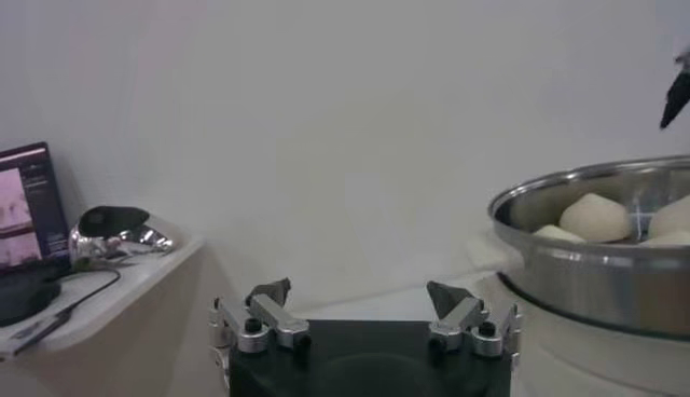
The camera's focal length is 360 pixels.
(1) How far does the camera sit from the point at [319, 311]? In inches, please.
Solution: 29
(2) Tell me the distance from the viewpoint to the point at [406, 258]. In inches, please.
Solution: 28
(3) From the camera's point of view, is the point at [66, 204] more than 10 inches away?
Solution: yes
